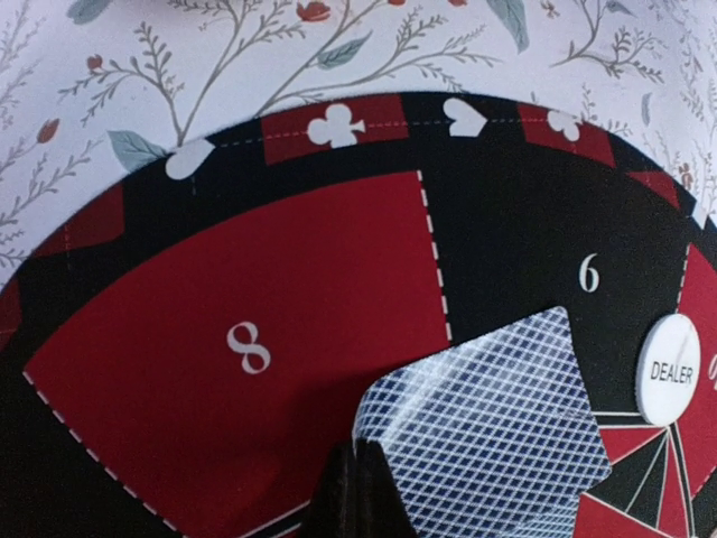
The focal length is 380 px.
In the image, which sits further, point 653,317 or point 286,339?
point 653,317

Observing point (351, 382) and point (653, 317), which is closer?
point (351, 382)

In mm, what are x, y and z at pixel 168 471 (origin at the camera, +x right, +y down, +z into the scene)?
(-52, 58, 87)

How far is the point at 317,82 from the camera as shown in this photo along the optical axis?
0.11 meters

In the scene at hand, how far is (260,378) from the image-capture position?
3.71 inches

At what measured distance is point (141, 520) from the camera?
84 mm

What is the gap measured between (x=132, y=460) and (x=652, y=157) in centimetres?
22.4

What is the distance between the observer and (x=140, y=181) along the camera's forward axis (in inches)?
3.64

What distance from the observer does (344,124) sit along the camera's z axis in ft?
0.34

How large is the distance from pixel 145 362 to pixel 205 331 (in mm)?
20

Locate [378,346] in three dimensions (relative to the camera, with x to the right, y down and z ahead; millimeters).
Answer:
(6, 22, 100)

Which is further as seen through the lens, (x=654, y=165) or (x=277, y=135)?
(x=654, y=165)

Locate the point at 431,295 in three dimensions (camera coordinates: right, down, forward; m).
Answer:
(0.021, 0.009, 0.104)

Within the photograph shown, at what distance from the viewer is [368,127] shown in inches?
4.14

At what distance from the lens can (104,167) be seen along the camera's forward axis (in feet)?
0.31

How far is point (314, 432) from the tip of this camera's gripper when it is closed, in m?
0.01

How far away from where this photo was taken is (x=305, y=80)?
10.5 centimetres

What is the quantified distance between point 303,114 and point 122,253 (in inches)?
2.50

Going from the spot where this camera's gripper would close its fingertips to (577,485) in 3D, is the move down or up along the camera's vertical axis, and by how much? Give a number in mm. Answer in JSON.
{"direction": "down", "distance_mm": 24}

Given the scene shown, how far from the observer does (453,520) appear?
0.09 m

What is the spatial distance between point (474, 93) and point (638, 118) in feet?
0.29

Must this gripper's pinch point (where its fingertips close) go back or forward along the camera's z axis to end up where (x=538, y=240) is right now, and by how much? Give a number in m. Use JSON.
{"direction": "forward", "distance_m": 0.017}

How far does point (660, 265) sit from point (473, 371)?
9.7 cm

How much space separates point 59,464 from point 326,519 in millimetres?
89

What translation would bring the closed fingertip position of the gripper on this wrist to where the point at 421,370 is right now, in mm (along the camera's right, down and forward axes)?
(18, -23, 7)
